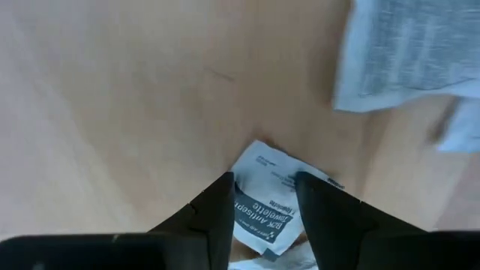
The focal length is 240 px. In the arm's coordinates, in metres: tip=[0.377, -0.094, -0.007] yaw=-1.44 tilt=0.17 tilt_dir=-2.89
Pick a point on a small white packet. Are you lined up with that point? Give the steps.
Small white packet: at (268, 225)
Where the gripper would land: (264, 179)
Offset right in the picture ≈ 0.002 m
Offset up in the picture ≈ -0.023 m
Picture right, in the arm's axes = (cos(yaw), sin(yaw)) = (cos(-1.44), sin(-1.44)) = (0.130, -0.991)
Picture up, in the arm's axes = (-sin(yaw), cos(yaw)) = (0.991, 0.130)
Move = offset right × picture right + offset up × picture up = 0.002 × (0.130, -0.991) + (-0.023) × (0.991, 0.130) = (-0.023, -0.005) m
New position = tip + move = (0.377, -0.094) + (-0.023, -0.005) = (0.354, -0.099) m
Length of the move = √((-0.023)² + (-0.005)²) = 0.024 m
Lined up (within 0.02 m)? 0.024 ≥ 0.02, so no
